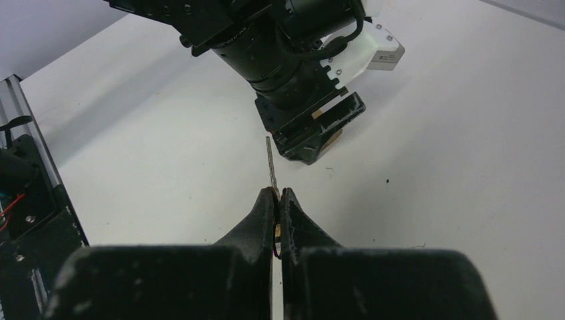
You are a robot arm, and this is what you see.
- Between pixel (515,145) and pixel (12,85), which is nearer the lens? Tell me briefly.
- Between pixel (515,145) and pixel (12,85), the nearer to the camera turns out to be pixel (515,145).
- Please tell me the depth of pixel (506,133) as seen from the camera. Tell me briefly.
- Along the camera's viewing axis, pixel (506,133) is 35.6 cm out.
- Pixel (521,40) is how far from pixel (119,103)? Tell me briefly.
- In the real scene, pixel (119,103) and pixel (521,40) are separated by 65.4 cm, point to point.
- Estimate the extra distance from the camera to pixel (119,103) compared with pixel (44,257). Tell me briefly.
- Along the optical axis, pixel (119,103) is offset behind pixel (44,257) by 12.6 cm.
